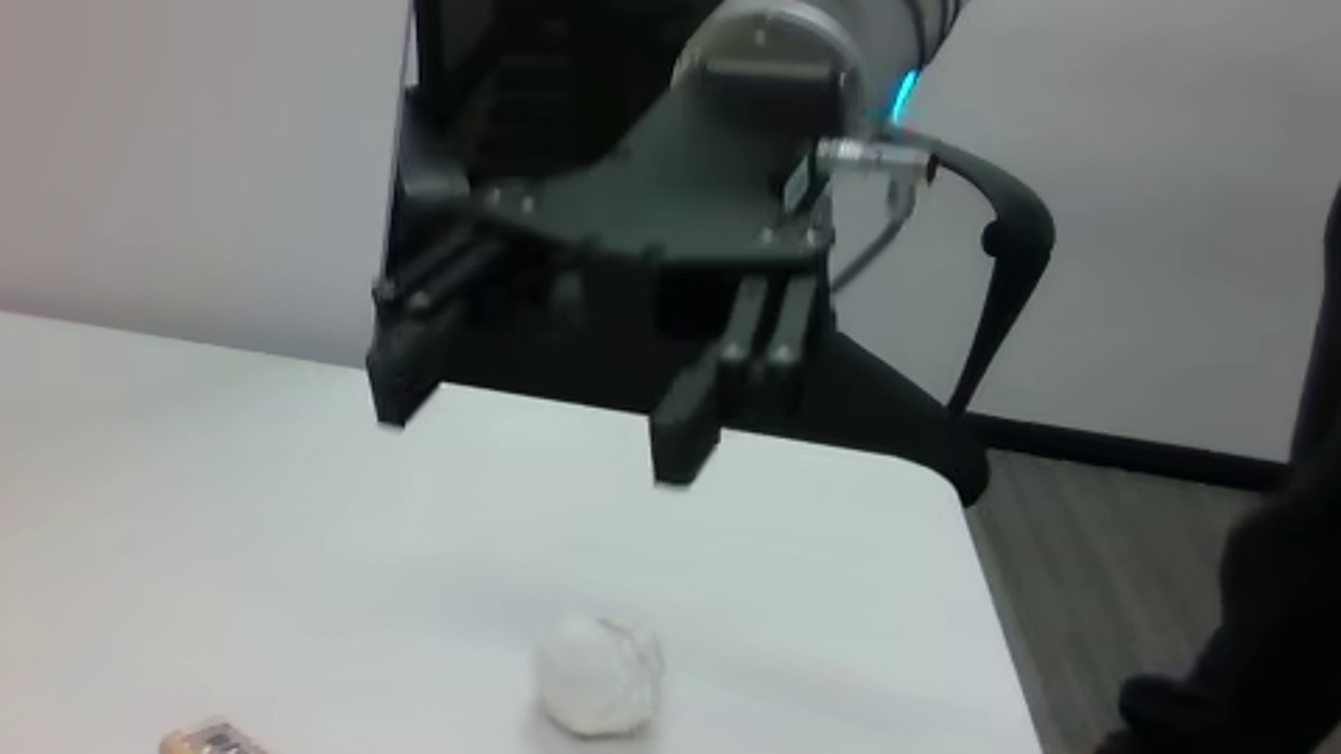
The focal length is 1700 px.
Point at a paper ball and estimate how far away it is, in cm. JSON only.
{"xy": [599, 677], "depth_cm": 51.5}
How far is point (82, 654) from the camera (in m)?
0.529
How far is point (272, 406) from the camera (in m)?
0.735
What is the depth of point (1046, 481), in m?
2.803
